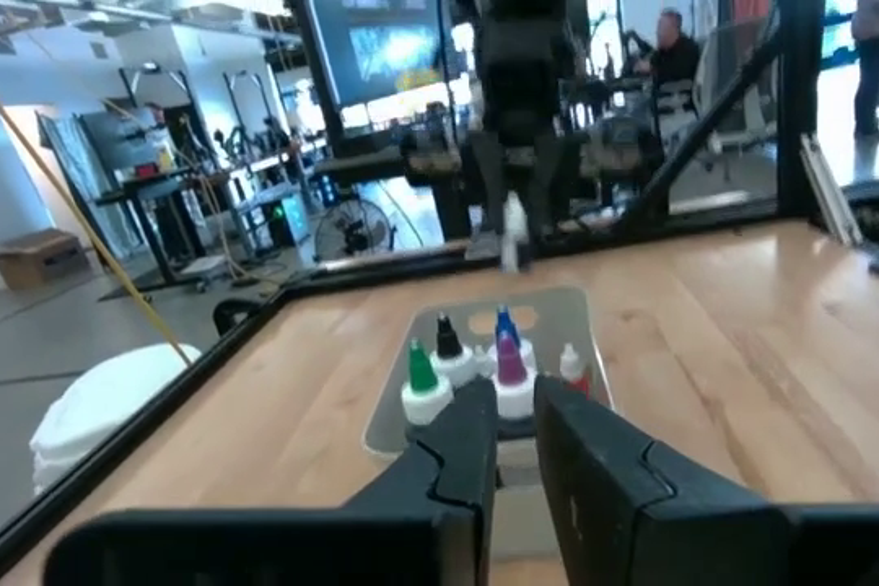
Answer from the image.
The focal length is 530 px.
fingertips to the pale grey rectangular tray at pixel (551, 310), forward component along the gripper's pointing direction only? 29.7 centimetres from the fingertips.
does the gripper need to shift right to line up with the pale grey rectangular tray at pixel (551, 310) yes
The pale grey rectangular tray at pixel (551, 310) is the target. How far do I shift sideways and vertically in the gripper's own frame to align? Move the gripper 6.1 centimetres right and 9.7 centimetres down.
